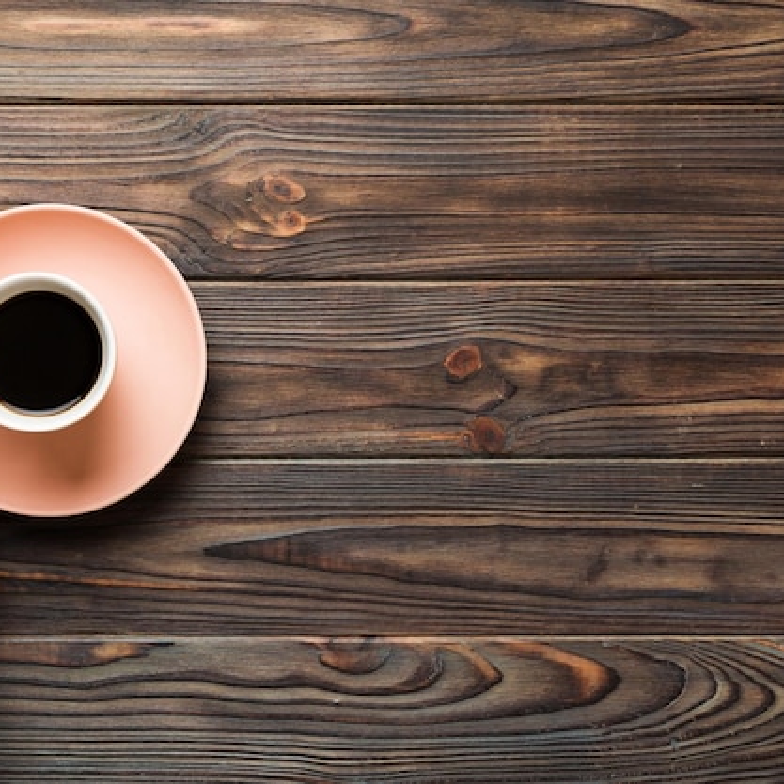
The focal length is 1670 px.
Query: Find the depth of pixel 296,668.
Result: Around 84.0 centimetres.
Query: Find out if the pink saucer at 134,390 is farther than 200 centimetres from the camera
(Y/N)
Result: N.
Query: What's the z-distance of pixel 542,66 from the camera?
Result: Around 84.3 centimetres.
Query: What's the camera depth reading for pixel 307,258?
Result: Around 83.9 centimetres.
Query: For the log: distance between the pink saucer at 134,390 and pixel 296,668?
Result: Around 16.6 centimetres.
Query: Less than 130 centimetres from the camera: is that where pixel 181,553 is? (Y/N)
Result: Y.
